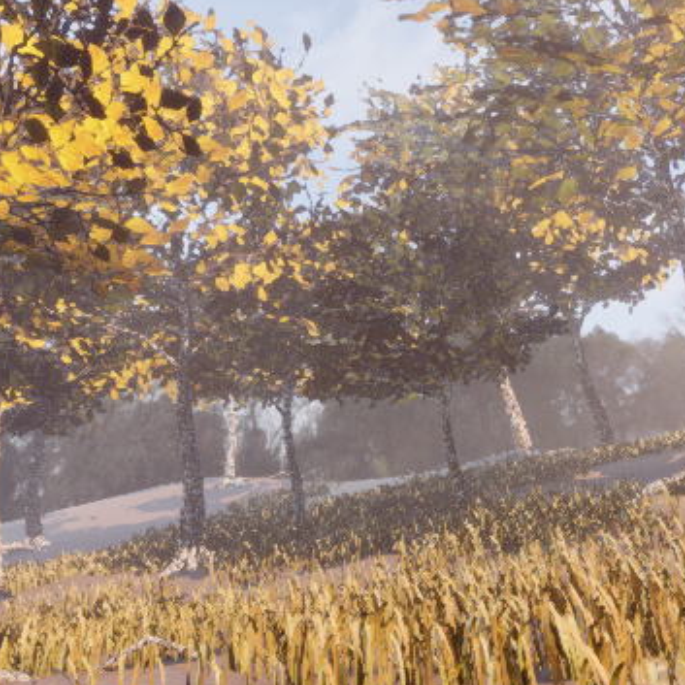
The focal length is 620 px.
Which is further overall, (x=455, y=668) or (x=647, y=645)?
(x=647, y=645)

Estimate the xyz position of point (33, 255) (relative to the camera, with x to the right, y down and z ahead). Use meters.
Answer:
(-11.03, -3.34, 22.99)

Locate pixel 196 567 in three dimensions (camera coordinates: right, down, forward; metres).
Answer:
(-8.11, 12.43, 37.74)

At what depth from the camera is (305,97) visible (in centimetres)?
4224

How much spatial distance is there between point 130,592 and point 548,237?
3063 cm

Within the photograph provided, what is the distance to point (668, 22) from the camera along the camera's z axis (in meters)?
22.2

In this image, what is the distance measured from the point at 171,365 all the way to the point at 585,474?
2782 centimetres

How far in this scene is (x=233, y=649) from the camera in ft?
46.5

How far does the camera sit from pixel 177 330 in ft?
148

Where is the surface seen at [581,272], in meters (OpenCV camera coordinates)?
(16.57, -5.06, 41.54)

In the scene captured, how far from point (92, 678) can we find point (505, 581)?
937cm

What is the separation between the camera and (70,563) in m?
43.3

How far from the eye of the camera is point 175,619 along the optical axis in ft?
64.8

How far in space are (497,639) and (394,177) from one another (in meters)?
43.5

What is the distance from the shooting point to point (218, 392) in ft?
140

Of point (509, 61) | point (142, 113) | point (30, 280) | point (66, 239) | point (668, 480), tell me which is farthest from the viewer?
point (30, 280)

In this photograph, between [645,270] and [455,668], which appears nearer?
[455,668]

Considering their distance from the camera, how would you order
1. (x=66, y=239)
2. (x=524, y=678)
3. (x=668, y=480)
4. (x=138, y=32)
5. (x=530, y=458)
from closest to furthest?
1. (x=524, y=678)
2. (x=138, y=32)
3. (x=66, y=239)
4. (x=668, y=480)
5. (x=530, y=458)

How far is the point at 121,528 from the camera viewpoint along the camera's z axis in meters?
68.3

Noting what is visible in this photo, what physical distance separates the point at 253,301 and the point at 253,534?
14.8 m

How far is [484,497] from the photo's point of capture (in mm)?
34402

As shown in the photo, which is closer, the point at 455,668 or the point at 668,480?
the point at 455,668

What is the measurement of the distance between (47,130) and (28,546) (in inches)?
2279
